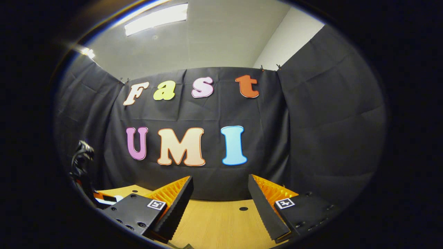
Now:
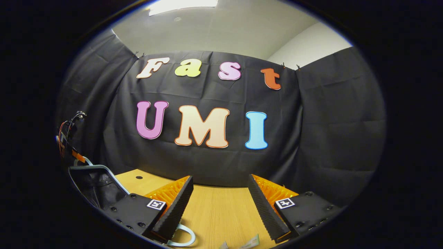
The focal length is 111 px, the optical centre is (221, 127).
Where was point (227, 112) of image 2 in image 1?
[201, 131]
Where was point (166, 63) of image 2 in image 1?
[146, 88]
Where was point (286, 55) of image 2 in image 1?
[269, 55]
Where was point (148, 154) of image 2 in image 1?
[140, 172]
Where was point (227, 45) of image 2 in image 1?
[209, 57]
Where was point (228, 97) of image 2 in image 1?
[201, 115]
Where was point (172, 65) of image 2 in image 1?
[151, 89]
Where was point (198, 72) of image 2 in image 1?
[173, 94]
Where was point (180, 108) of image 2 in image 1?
[159, 132]
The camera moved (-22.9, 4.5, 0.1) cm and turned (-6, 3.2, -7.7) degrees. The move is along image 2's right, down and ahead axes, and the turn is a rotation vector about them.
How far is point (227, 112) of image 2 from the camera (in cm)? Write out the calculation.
In image 1: (201, 131)
Lens distortion: small
With the camera's turn undone = (201, 131) rotated by (6, -3.2, 7.7) degrees = (195, 116)
Parallax in x = 195 - 227 = -32 px
Pixels from centre = 195 - 221 = -26 px
Depth = (focal length × move right - pixels from centre × move ahead) / parallax = (111 × (-22.9) - (-26) × 0.1) / (-32) = (-2541.9 - (-2.6)) / (-32) = -2539.3 / (-32) = 79.4 cm
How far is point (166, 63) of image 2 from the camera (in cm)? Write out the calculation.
In image 1: (146, 88)
Lens distortion: too large to triangulate
Depth ≈ 80.5 cm
